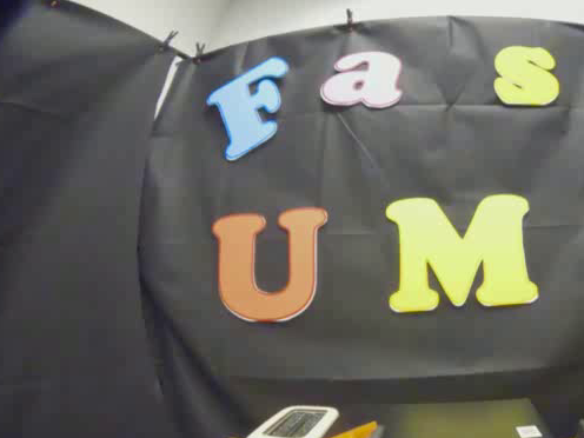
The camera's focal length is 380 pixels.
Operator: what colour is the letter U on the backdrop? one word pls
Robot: Orange
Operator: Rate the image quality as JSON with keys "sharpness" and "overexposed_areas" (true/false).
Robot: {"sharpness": "slightly soft", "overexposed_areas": true}
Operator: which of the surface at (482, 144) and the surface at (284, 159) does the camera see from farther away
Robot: the surface at (284, 159)
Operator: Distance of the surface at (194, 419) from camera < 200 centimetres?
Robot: yep
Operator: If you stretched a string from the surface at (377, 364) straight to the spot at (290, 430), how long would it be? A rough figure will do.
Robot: about 30 centimetres
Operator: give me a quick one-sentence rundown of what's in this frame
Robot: Five colourful cut-out letters are fixed to a black cloth backdrop hung with clips, with a white device and a few other objects partly visible along the bottom edge.
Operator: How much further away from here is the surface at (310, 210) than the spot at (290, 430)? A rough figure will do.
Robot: about 38 centimetres
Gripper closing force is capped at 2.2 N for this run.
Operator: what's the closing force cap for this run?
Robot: 2.2 N
